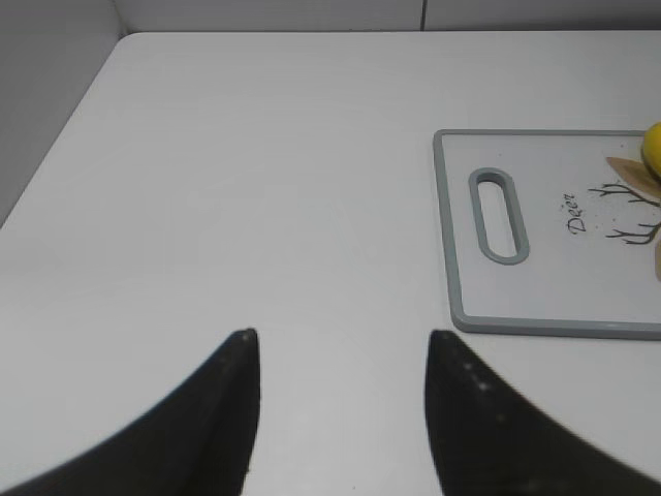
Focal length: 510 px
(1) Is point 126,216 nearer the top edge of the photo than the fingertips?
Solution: Yes.
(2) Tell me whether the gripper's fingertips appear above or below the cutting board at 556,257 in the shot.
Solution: Below.
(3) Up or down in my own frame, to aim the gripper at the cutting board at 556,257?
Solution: Down.
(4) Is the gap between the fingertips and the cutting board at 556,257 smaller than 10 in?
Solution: No.
